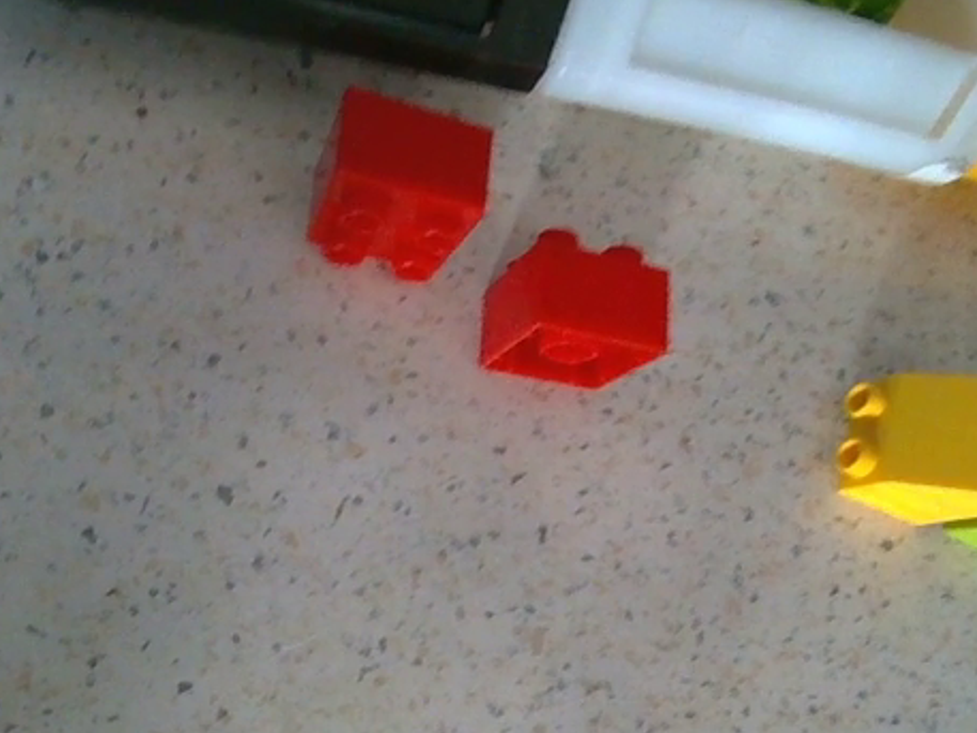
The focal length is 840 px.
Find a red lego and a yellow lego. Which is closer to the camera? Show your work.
Red lego: at (400, 184), depth: about 16.3 cm
Yellow lego: at (937, 449), depth: about 20.6 cm
Comparison: 16.3 < 20.6
Closer to the camera: red lego
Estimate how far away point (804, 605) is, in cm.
21.5
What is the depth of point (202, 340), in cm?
17.7
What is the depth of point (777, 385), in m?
0.222
